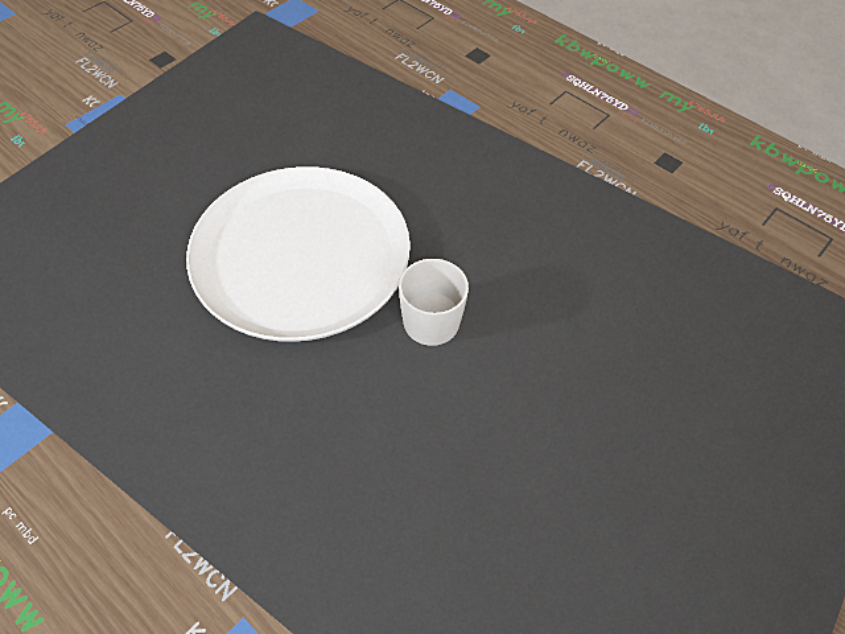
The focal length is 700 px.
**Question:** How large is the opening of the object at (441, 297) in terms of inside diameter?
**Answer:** 1.7 inches.

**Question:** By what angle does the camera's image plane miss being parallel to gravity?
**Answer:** 56 degrees.

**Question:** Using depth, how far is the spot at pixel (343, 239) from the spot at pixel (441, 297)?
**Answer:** 3.7 inches.

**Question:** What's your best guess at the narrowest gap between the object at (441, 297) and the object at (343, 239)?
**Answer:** 0.4 inches.

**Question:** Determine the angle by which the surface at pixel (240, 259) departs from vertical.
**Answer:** 90 degrees.

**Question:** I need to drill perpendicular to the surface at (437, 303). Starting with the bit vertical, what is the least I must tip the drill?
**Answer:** 0 degrees.

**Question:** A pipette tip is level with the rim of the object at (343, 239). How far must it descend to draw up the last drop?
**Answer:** 0.4 inches.

